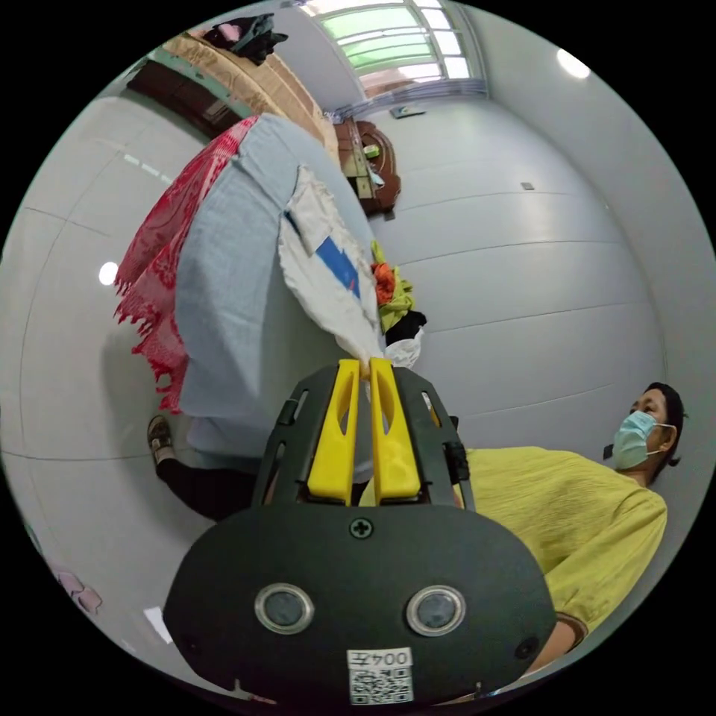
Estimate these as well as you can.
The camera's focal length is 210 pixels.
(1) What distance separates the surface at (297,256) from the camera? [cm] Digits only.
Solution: 40.6
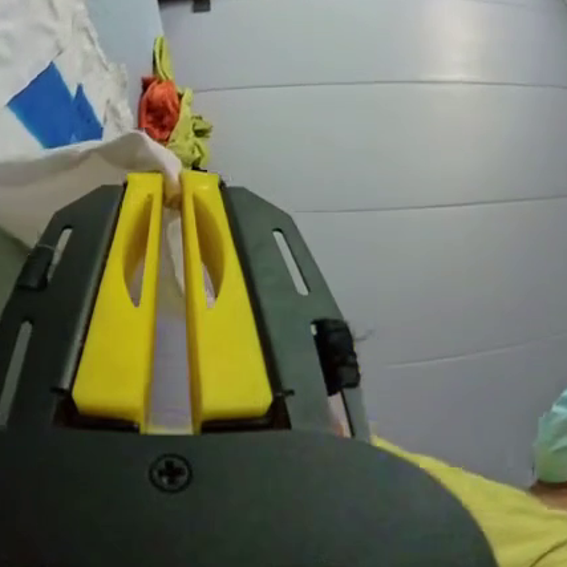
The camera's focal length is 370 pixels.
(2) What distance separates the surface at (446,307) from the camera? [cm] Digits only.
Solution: 150.1
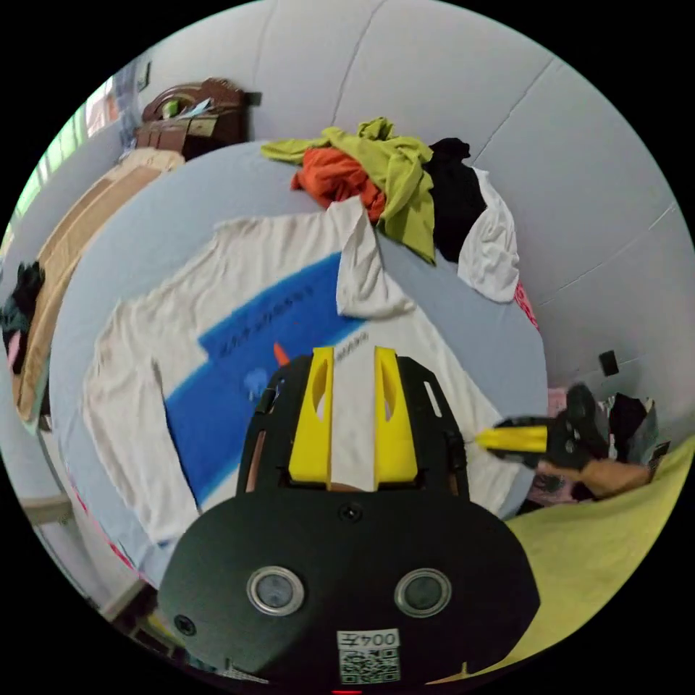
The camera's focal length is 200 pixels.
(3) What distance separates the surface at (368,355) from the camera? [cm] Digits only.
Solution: 31.8
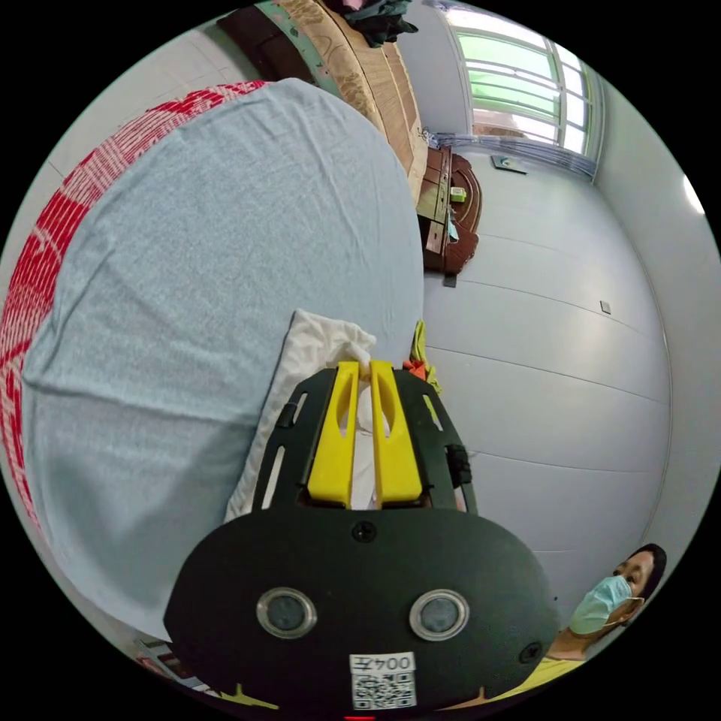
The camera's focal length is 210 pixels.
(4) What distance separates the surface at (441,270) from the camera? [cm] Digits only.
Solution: 149.0
